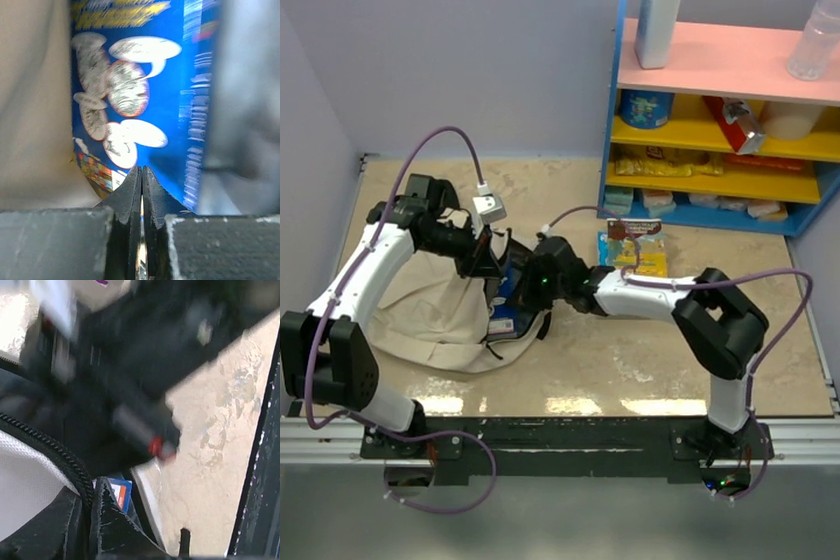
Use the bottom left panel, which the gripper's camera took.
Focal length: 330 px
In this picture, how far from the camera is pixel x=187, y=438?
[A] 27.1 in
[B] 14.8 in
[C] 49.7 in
[B] 14.8 in
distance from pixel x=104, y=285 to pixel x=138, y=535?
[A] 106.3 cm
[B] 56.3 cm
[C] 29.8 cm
[C] 29.8 cm
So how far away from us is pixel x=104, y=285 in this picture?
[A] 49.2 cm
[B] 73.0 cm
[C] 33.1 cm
[C] 33.1 cm
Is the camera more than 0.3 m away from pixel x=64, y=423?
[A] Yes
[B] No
[B] No
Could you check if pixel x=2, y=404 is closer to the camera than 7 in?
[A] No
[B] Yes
[A] No
